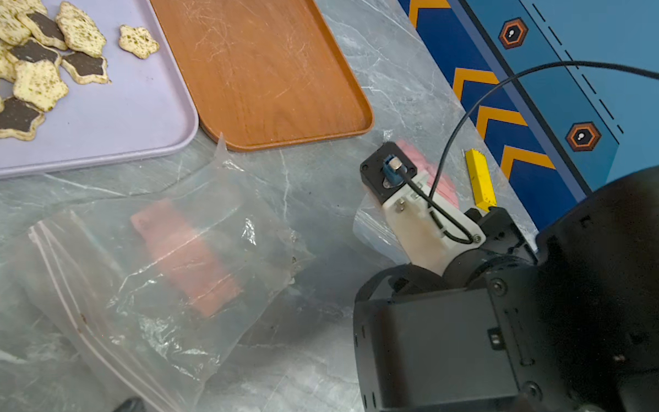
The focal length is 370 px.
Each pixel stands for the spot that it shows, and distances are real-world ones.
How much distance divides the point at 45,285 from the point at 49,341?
0.031 m

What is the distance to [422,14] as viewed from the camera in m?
0.723

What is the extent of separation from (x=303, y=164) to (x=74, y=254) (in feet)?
0.664

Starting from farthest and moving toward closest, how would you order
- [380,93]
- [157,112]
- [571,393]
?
[380,93] > [157,112] > [571,393]

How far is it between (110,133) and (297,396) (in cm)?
22.4

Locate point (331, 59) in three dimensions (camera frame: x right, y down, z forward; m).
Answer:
(0.002, -0.173, 0.469)

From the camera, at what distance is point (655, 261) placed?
0.376ft

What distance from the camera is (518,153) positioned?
655mm

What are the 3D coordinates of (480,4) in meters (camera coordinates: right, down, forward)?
(0.265, -0.331, 0.648)

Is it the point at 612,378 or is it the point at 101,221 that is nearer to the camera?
the point at 612,378

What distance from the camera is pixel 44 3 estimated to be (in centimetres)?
28.5

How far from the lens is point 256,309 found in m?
0.278

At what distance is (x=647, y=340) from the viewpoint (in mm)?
115

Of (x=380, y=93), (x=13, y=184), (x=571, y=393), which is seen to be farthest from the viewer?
(x=380, y=93)

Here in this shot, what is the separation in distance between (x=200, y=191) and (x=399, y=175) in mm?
154

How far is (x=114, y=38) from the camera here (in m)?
0.306

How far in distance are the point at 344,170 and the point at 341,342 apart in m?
0.169

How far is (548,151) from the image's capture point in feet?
2.041

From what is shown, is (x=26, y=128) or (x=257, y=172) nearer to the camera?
(x=26, y=128)

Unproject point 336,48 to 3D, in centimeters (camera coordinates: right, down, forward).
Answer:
(0.9, -18.7, 47.1)

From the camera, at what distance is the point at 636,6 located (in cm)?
51.1

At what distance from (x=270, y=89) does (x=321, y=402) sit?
0.277 m

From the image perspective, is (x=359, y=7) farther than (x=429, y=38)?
No
